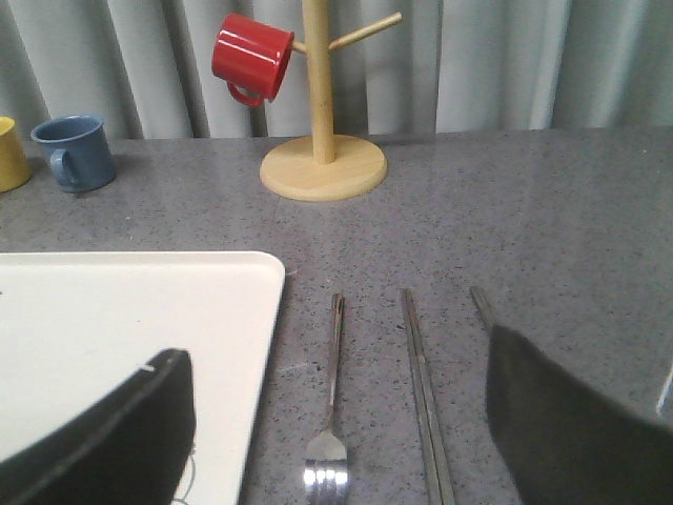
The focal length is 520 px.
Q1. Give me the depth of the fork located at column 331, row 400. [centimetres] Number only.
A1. 34.0

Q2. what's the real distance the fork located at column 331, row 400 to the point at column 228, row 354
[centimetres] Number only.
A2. 8.7

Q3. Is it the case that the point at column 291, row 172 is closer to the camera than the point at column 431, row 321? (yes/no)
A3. no

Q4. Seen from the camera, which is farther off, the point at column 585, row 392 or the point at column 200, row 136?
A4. point at column 200, row 136

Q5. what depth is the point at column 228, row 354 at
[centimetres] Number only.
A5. 37.8

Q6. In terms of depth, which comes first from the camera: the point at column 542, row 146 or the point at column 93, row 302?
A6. point at column 93, row 302

